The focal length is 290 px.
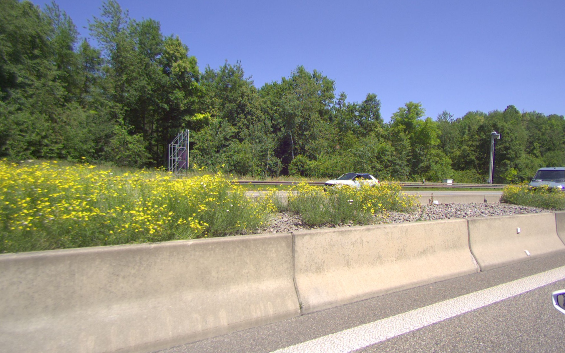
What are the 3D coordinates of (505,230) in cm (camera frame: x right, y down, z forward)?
(431, 98, 566)

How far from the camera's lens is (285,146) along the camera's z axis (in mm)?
44163

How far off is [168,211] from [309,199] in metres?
2.44

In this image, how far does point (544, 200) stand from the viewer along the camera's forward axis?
884 cm

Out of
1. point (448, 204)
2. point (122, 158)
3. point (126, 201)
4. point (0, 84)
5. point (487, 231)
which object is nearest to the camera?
point (126, 201)

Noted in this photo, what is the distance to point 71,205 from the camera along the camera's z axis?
2846 mm

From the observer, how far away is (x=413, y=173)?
4426 centimetres

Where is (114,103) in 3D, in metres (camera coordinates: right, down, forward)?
(-18.39, -7.82, 31.25)

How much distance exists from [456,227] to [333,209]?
2.06 metres

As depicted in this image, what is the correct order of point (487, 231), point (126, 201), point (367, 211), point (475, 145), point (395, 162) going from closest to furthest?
point (126, 201) → point (367, 211) → point (487, 231) → point (395, 162) → point (475, 145)

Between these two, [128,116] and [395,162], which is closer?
[128,116]

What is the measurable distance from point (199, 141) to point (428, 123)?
38.6 m

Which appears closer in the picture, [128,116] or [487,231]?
[487,231]

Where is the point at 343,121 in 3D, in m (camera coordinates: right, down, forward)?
(10.89, -10.13, 53.36)

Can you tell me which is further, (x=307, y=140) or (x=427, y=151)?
(x=427, y=151)

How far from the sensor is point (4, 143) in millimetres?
21943

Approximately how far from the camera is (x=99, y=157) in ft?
96.8

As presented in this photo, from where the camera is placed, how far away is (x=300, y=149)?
41734 millimetres

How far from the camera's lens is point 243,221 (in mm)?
3991

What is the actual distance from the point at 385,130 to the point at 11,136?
155 ft

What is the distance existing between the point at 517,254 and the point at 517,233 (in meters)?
0.53

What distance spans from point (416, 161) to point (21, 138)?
49.7 metres

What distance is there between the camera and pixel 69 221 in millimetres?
2557
